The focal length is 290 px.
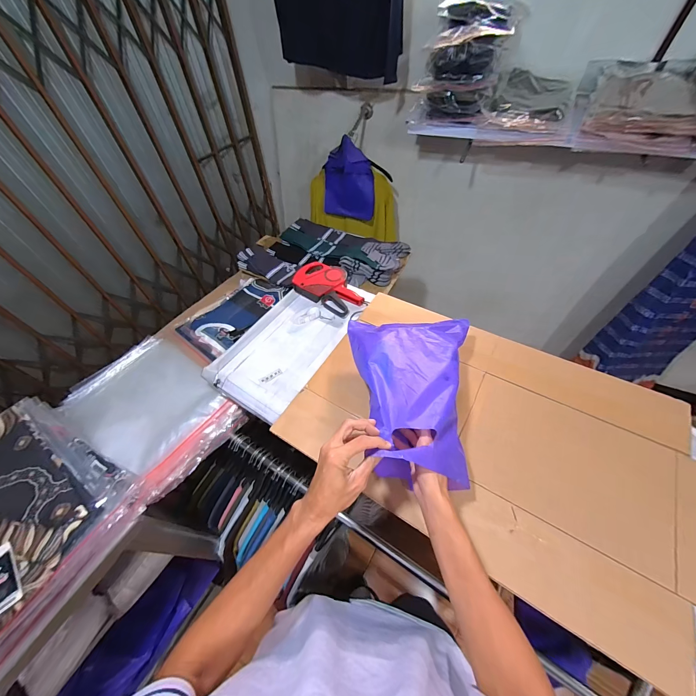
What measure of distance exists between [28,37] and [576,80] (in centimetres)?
197.4

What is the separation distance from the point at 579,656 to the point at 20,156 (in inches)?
91.23

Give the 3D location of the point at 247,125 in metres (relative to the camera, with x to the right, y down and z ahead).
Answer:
(-0.600, -1.321, 1.739)

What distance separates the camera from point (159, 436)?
0.732 meters

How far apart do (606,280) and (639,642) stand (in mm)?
1557

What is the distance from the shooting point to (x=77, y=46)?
1106 mm

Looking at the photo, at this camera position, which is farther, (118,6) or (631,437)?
(118,6)

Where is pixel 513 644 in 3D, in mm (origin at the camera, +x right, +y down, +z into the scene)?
(192, 345, 341)

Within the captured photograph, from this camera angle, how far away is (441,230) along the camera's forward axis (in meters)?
1.656

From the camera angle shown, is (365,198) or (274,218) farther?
(274,218)

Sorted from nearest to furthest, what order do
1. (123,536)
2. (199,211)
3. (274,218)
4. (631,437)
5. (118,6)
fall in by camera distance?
(123,536), (631,437), (118,6), (199,211), (274,218)

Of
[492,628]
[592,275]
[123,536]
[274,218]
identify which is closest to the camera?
[492,628]

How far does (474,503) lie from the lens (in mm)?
542

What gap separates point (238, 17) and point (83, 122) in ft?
2.842

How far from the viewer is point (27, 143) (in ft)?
3.702

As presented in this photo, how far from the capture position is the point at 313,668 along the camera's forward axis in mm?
279

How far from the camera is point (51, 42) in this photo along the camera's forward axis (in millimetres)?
1061

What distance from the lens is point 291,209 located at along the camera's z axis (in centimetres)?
195.9

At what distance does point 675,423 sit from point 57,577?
1.111 m

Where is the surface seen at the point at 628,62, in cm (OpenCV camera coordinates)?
(97.5, -99.2, 101.8)

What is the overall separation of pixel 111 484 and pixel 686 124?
1682mm

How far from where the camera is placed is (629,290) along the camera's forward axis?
1418 millimetres

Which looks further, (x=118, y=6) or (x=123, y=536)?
(x=118, y=6)
